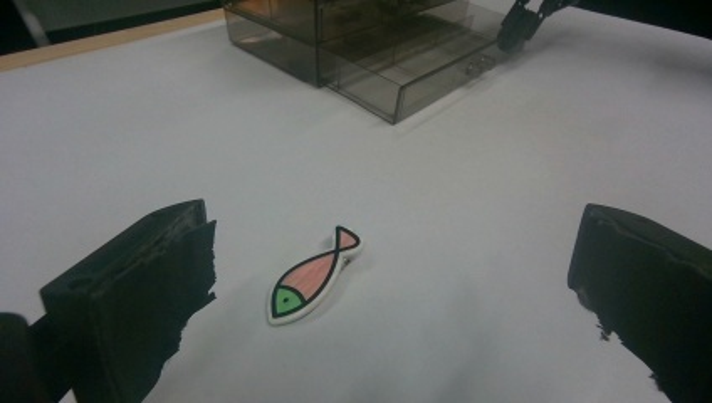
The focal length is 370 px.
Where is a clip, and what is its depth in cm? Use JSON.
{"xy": [313, 277], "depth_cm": 16.7}
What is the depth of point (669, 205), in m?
0.228
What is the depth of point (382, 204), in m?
0.215
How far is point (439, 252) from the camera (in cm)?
19.1
